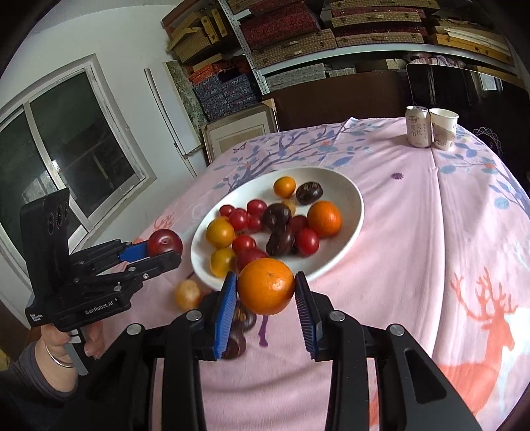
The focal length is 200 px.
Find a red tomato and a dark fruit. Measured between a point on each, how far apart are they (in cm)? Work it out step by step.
Red tomato: pixel (306, 238), depth ≈ 23.0 cm
Dark fruit: pixel (310, 192), depth ≈ 30.5 cm
Offset in the image plane ≈ 6.9 cm
Depth offset = 30.5 - 23.0 = 7.5 cm
Distance = √(offset in the image plane² + depth offset²) = √(6.9² + 7.5²) = 10.2 cm
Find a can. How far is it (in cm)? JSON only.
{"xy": [416, 115], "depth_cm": 30.2}
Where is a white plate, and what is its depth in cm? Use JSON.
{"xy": [339, 189], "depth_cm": 28.9}
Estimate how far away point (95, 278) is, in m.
0.12
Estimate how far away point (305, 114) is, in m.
1.14
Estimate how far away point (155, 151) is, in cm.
125.2
